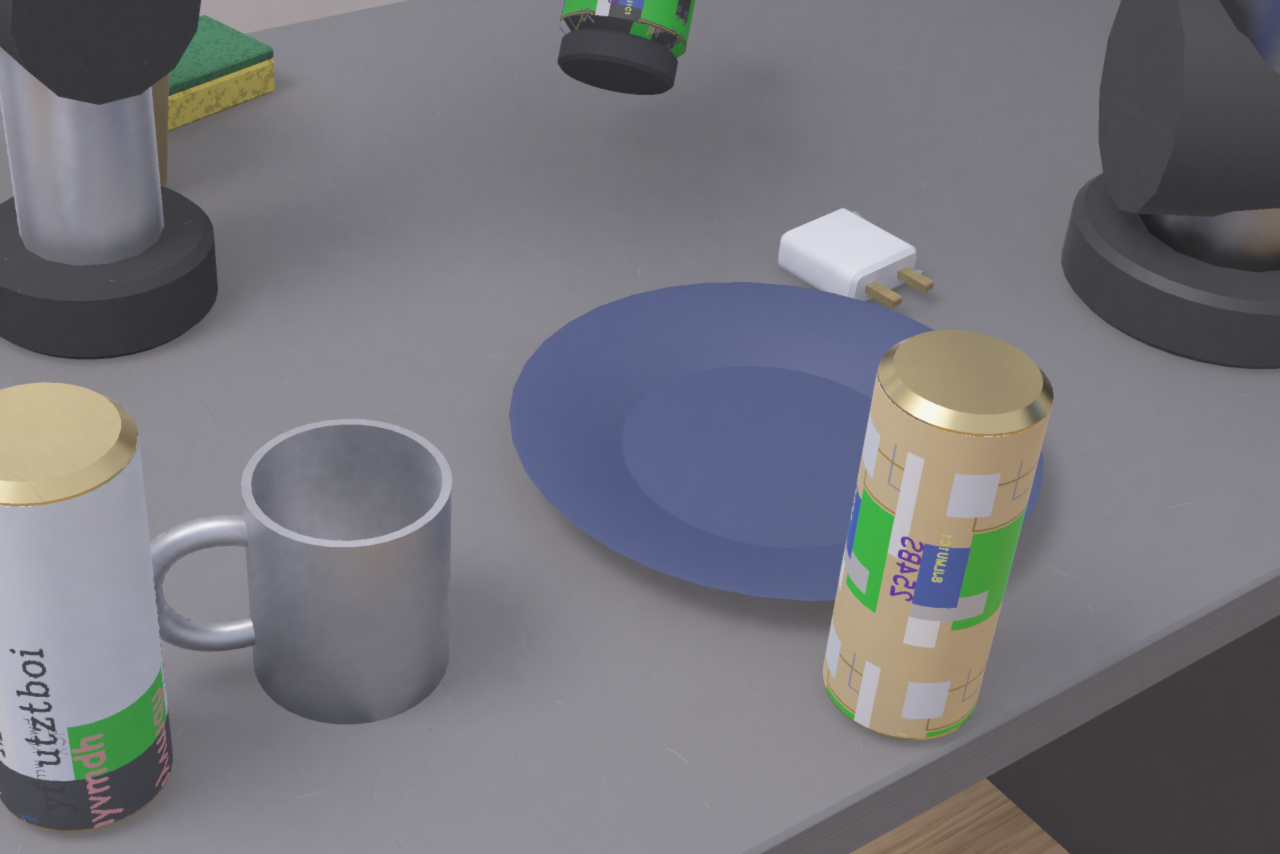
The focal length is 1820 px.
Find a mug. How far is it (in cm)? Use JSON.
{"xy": [330, 596], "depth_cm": 56.1}
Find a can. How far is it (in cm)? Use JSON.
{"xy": [933, 530], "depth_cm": 55.0}
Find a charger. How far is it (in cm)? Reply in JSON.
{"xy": [851, 258], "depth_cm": 82.3}
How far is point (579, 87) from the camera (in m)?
0.99
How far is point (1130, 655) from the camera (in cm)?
65.3
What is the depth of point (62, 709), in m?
0.52
